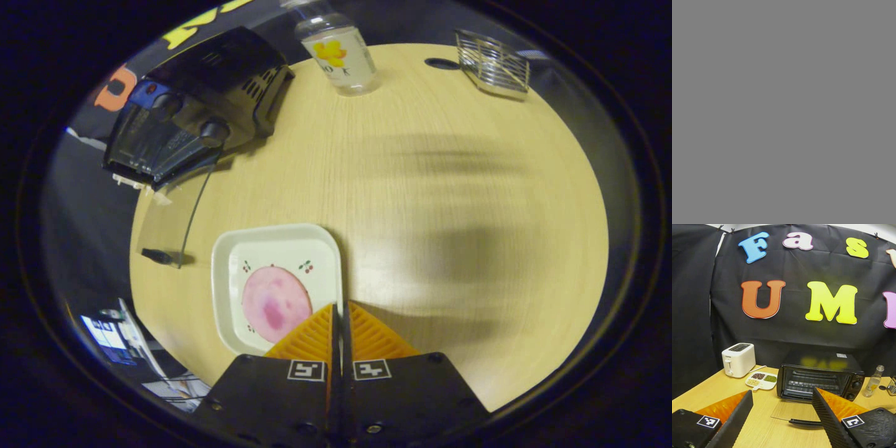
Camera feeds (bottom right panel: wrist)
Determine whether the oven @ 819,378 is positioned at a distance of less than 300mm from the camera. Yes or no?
No

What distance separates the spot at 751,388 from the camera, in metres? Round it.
0.50m

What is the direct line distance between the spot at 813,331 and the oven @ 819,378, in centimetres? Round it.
31cm

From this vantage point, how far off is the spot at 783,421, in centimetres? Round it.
34cm

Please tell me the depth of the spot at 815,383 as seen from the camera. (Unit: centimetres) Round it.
51cm

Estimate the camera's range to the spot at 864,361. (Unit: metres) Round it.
0.68m

